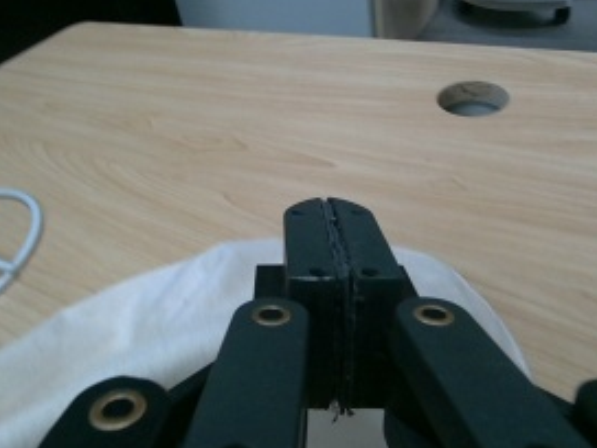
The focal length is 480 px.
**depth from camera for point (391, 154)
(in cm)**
Estimated at 31.7cm.

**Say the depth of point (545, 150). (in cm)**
Somewhere near 29.8cm.

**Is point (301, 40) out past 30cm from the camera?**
Yes

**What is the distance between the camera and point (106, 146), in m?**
Looks like 0.385m.

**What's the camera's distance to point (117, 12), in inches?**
Roughly 48.6in.

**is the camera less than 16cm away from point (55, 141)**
No

